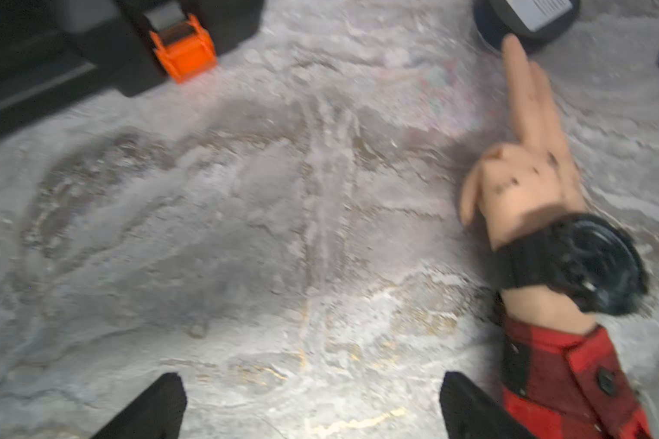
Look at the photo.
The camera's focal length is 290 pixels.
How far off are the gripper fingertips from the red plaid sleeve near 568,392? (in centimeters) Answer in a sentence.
Distance from the claw tips to the red plaid sleeve near 568,392 is estimated at 15.9 cm.

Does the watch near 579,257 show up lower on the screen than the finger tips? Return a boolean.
False.

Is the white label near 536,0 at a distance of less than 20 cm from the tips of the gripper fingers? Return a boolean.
False

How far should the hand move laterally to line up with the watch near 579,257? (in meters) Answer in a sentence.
I need to move sideways to line up with the watch near 579,257, and the move is 0.141 m right.

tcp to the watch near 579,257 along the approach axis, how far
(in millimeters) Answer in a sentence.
The approach-axis offset between the TCP and the watch near 579,257 is 67 mm.

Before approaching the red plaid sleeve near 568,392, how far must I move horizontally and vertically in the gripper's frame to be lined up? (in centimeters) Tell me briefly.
You'd move 14.1 cm right and 6.1 cm down.

